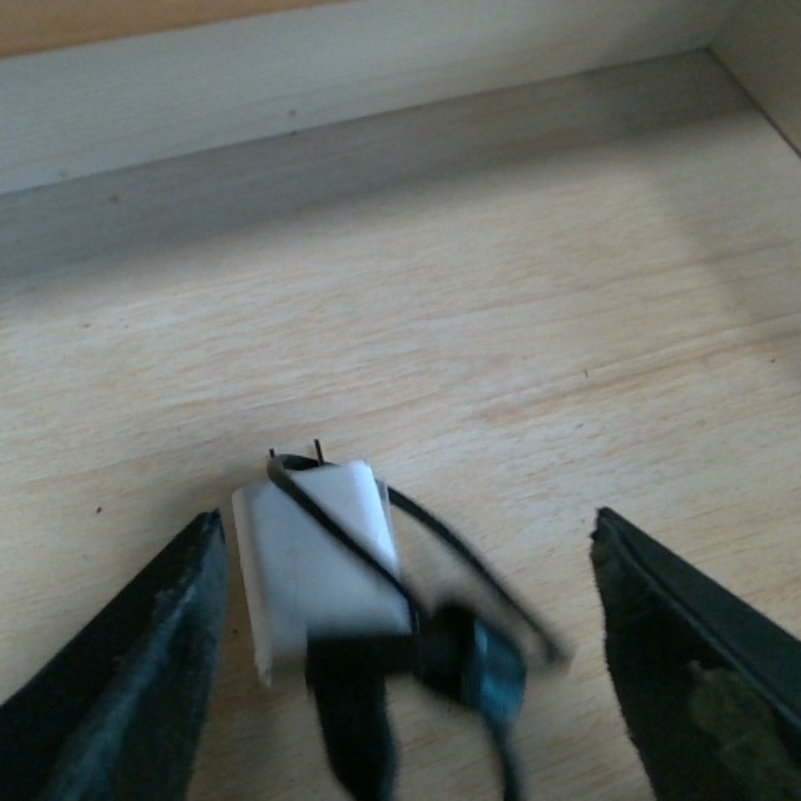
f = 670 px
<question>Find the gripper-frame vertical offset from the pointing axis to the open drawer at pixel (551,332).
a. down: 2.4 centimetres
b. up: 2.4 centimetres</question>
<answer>a</answer>
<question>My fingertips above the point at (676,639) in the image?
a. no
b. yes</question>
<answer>b</answer>
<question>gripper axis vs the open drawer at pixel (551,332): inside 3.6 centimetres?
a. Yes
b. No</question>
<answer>b</answer>
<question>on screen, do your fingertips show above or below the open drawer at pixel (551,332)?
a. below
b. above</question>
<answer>a</answer>
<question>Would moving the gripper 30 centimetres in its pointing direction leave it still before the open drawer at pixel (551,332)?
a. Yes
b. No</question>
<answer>b</answer>
